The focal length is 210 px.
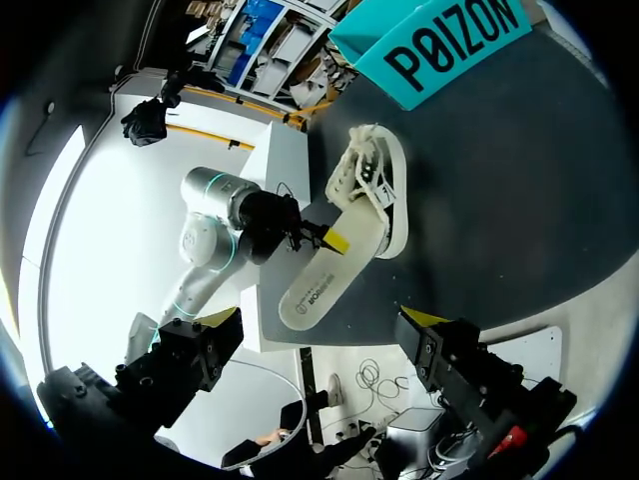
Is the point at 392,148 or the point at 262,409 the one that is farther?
the point at 262,409

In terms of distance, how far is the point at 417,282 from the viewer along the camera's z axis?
29.5 centimetres

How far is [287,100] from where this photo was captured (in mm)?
2292

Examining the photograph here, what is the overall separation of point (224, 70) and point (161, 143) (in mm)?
1275

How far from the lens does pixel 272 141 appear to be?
0.579m

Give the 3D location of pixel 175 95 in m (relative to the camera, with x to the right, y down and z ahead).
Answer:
(-1.366, -1.330, 1.273)

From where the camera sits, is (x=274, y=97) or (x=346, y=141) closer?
(x=346, y=141)

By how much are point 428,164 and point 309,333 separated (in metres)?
0.472

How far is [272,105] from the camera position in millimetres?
2128

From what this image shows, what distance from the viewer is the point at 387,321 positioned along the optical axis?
0.327 meters

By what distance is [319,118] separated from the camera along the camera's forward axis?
25.21 inches

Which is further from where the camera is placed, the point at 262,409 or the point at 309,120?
the point at 309,120

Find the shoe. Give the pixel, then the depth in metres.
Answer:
(378, 180), 0.315 metres

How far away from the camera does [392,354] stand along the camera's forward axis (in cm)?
106.5

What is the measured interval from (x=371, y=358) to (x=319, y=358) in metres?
0.613

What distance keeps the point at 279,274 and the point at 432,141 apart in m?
0.591

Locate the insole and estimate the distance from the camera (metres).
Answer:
[321,277], 0.291 metres

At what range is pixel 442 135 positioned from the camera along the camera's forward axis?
0.280 metres

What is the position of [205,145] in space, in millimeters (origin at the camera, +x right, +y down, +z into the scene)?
(-1116, -886, 1671)
